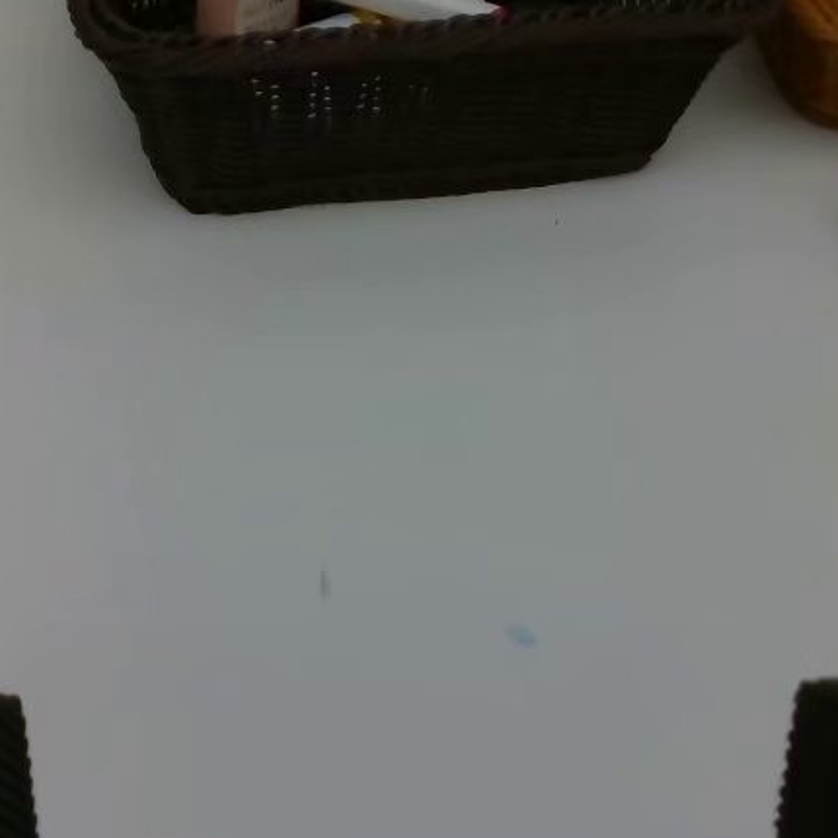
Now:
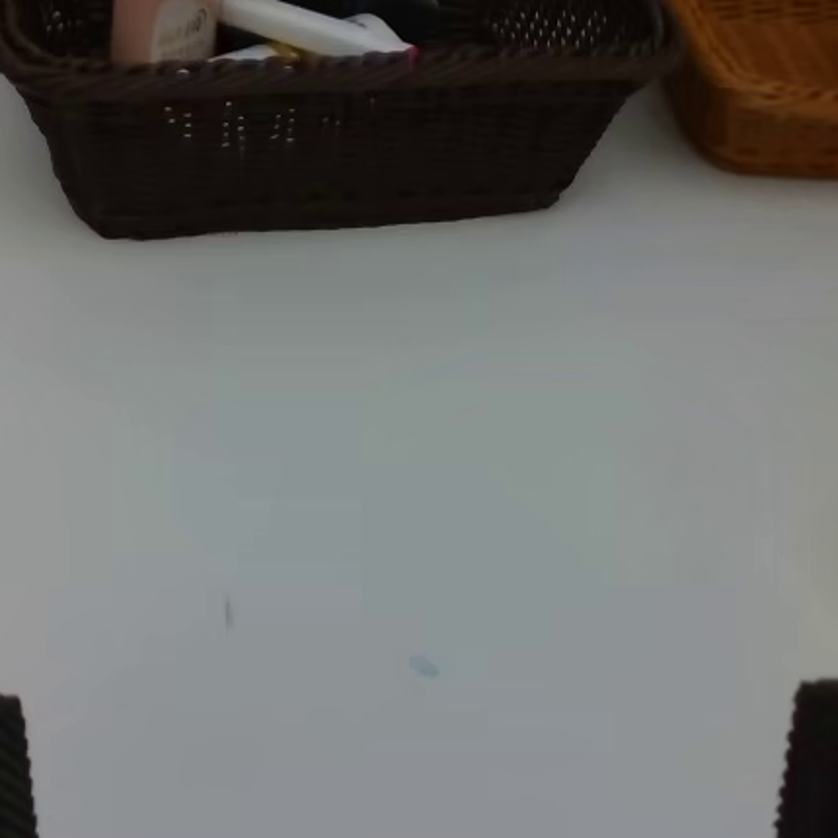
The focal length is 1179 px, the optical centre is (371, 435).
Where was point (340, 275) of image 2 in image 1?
[426, 244]
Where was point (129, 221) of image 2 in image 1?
[217, 195]
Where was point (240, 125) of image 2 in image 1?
[326, 95]
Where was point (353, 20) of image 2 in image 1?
out of view
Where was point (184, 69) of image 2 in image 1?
[270, 39]
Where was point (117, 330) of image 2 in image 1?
[207, 304]
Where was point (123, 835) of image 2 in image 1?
[226, 801]
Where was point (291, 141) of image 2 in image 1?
[377, 109]
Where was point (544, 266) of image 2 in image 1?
[635, 229]
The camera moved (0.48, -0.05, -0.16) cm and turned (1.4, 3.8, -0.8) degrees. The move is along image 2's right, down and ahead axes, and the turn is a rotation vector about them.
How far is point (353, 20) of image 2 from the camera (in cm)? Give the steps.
Same point in image 1: out of view, so can't triangulate
Estimated depth ~ 56.7 cm
